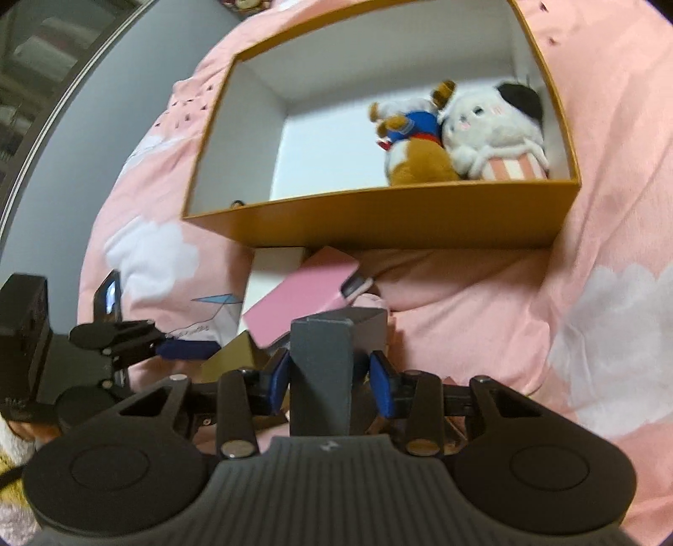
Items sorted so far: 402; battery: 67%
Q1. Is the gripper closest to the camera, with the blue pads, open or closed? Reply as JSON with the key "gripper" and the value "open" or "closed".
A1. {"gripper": "open"}

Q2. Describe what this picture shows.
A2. A black gripper with blue pads is at a dark grey box among a few small items on pink bedding with white cloud shapes, in front of an open box with two plush toys inside.

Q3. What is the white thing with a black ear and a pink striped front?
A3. It is a small plush toy.

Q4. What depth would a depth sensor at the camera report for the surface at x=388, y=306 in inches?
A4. 10.1

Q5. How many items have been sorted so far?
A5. So far, 402 items have been sorted.

